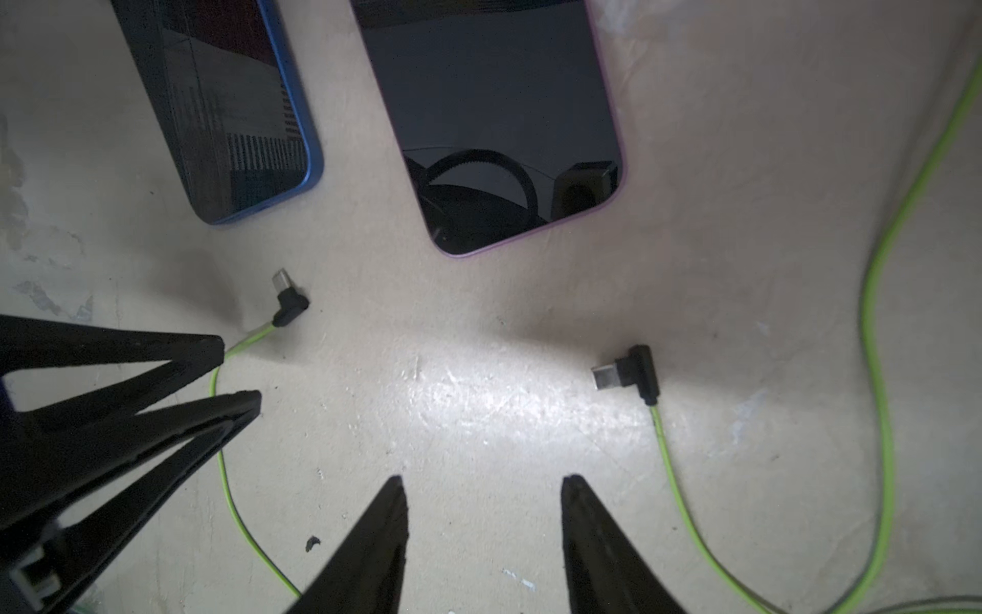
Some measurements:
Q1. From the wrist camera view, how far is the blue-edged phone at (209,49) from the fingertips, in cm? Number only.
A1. 19

